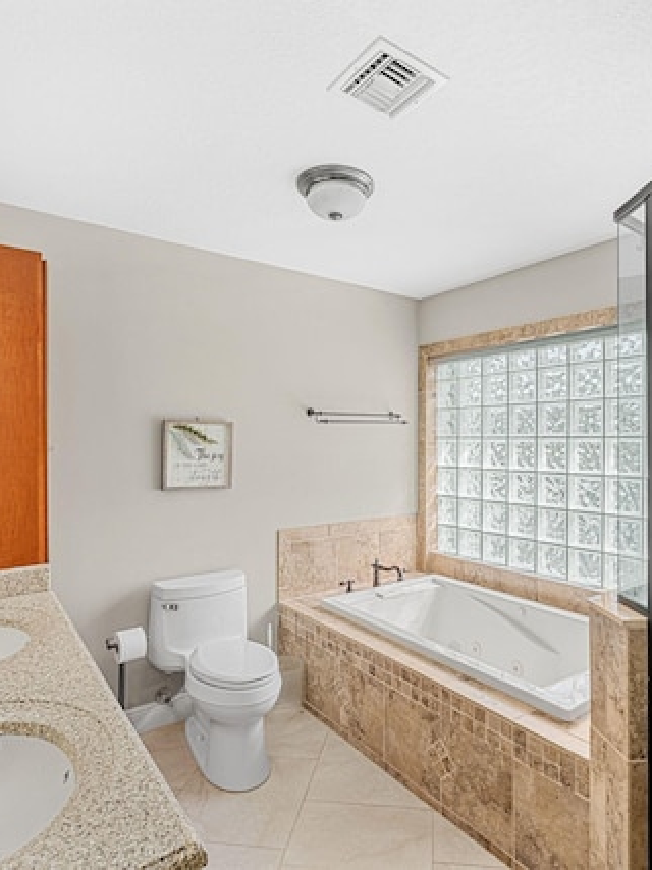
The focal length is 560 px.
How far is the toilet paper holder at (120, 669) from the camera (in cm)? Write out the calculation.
Edges: (110, 636), (126, 707)
True size ≈ 34.8 cm
Size in the image = sqrt((126 - 110)^2 + (707 - 636)^2) = 73 px
Depth = focal length * true size / size in the image = 560 * 34.8 / 73 = 267.0 cm
